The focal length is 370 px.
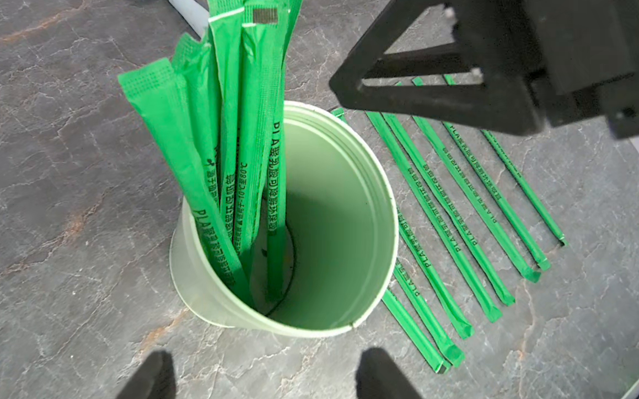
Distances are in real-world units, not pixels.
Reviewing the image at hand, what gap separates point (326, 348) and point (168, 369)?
0.832ft

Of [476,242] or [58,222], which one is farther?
[476,242]

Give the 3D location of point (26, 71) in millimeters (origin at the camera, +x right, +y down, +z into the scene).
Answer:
(-249, -101, 272)

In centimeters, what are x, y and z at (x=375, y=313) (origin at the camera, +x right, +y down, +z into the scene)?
(4.6, 9.3, 35.3)

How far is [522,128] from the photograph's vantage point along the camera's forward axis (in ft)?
0.44

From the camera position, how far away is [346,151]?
7.17 inches

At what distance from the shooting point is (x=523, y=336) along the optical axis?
414 mm

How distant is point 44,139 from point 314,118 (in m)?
0.24

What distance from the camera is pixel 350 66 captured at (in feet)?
0.49

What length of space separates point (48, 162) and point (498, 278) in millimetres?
432

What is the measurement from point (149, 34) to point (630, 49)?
34.7cm

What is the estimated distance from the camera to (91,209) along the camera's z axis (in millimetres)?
272

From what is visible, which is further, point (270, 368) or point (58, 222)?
point (270, 368)

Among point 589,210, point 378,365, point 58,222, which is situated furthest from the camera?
point 589,210

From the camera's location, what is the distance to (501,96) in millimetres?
129

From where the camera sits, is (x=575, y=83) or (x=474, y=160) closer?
(x=575, y=83)

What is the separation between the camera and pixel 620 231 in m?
0.52

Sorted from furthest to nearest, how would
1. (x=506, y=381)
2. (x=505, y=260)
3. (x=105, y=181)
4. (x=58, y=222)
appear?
1. (x=505, y=260)
2. (x=506, y=381)
3. (x=105, y=181)
4. (x=58, y=222)

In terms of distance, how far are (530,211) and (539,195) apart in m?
0.03

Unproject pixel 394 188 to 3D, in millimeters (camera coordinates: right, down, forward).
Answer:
(73, -13, 395)

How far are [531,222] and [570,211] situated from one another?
0.07m

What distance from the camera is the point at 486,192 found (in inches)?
17.60

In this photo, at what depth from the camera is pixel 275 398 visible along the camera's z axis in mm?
299
